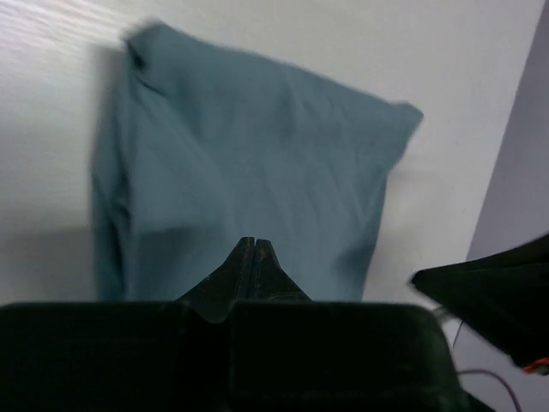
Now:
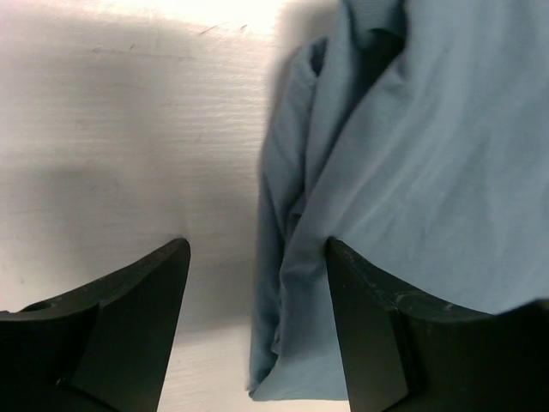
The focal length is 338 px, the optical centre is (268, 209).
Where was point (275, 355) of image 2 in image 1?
hidden
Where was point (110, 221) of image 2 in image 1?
out of view
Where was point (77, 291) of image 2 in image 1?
on the gripper
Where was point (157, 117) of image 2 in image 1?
out of view
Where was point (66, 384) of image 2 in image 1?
on the gripper
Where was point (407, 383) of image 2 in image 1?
on the gripper
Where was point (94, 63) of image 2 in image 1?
out of view
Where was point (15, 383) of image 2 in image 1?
on the gripper
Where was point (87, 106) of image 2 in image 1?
out of view
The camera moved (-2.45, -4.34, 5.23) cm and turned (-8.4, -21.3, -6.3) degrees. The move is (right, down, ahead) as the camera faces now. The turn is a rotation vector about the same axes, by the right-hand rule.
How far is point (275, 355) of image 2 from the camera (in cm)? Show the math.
In image 1: hidden, so can't triangulate
Depth ≈ 19.3 cm
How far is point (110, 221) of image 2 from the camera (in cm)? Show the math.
In image 1: out of view, so can't triangulate
Depth ≈ 13.7 cm
